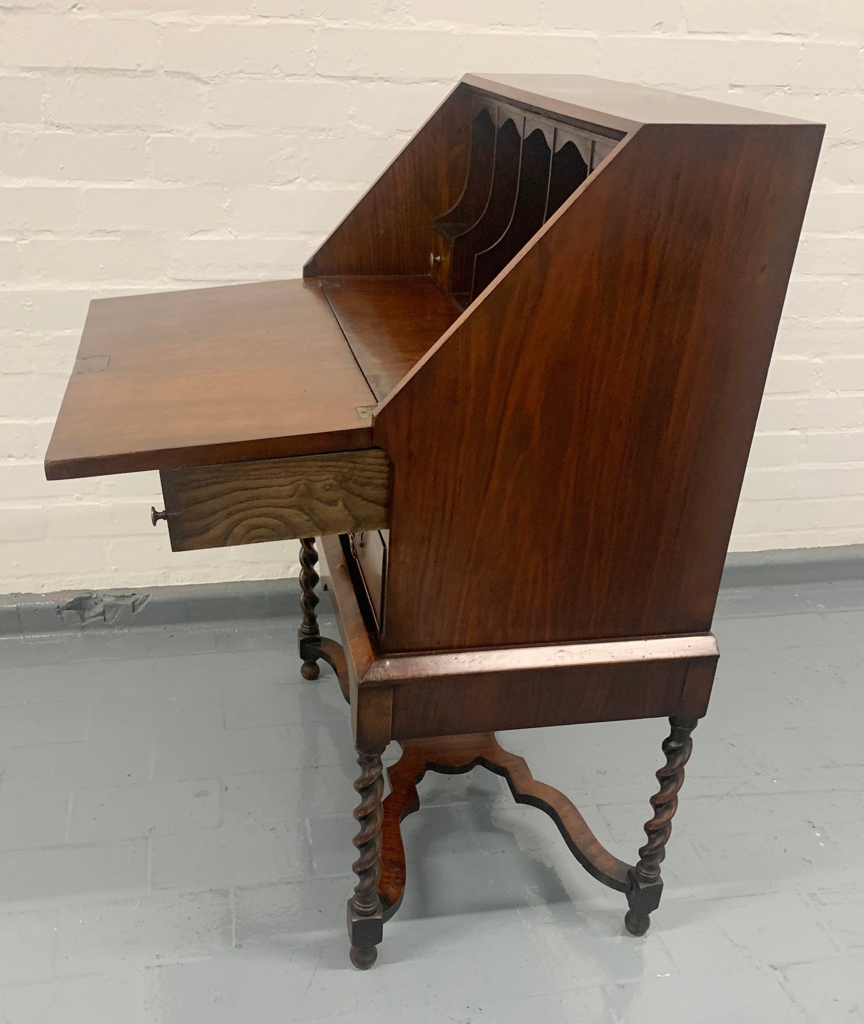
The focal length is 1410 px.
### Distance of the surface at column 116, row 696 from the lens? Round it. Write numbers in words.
Two hundred thirty-five centimetres

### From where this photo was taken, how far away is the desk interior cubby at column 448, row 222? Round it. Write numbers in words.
One hundred ninety-two centimetres

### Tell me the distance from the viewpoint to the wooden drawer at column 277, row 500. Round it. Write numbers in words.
One hundred forty-five centimetres

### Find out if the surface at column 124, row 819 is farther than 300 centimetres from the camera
No

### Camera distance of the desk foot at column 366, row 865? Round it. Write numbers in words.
One hundred seventy-five centimetres

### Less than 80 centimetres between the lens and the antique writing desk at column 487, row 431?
No

